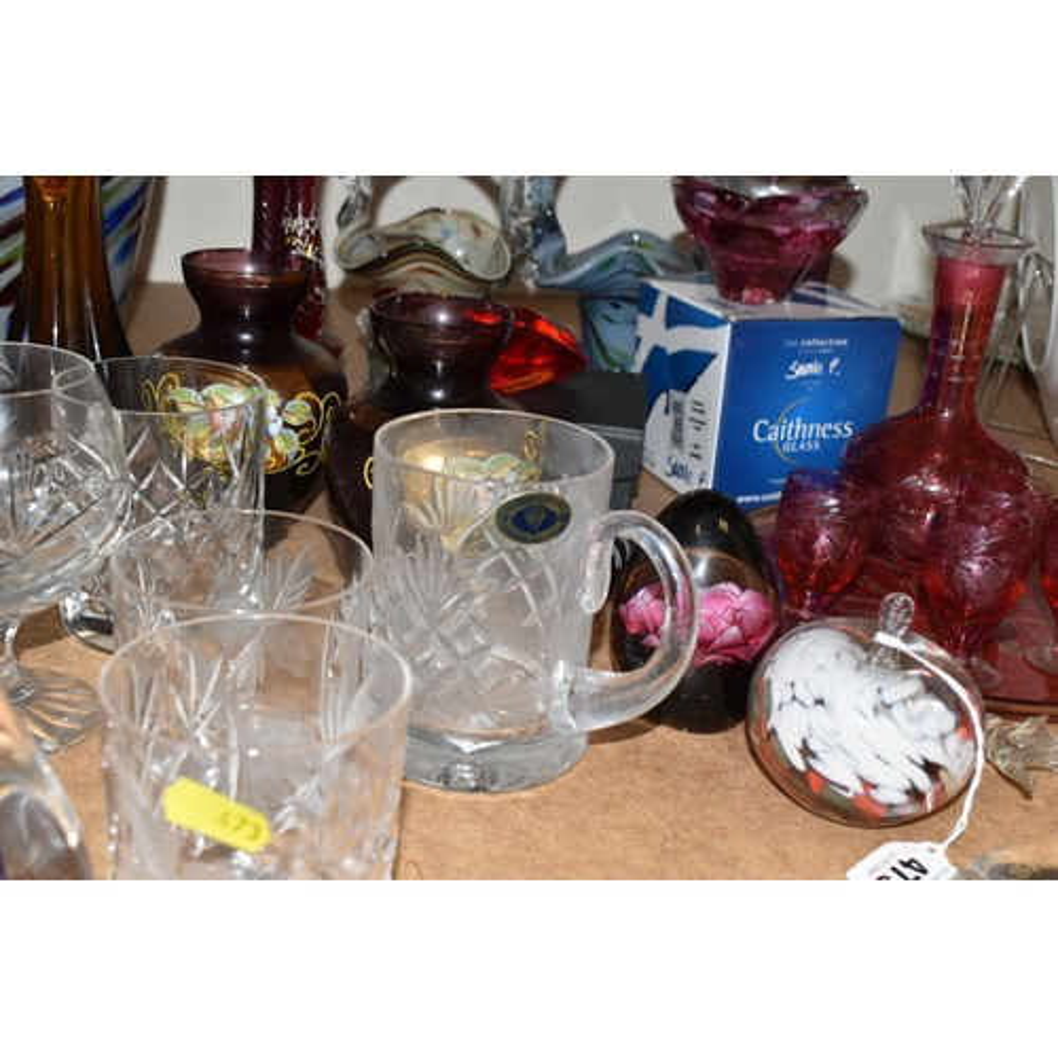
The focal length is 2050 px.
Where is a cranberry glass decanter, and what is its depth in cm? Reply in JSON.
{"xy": [946, 390], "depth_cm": 96.7}
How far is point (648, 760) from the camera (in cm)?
81.6
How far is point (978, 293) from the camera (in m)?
0.94
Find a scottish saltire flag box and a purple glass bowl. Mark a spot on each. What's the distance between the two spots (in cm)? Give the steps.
Scottish saltire flag box: at (756, 384), depth ≈ 102.1 cm
Purple glass bowl: at (767, 227), depth ≈ 103.6 cm
Gap in the image plane ≈ 8.1 cm
Depth gap = 103.6 - 102.1 = 1.5 cm
Total distance = sqrt(gap in the image plane^2 + depth gap^2) = sqrt(8.1^2 + 1.5^2) = 8.2 cm
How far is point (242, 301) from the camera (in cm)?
93.9
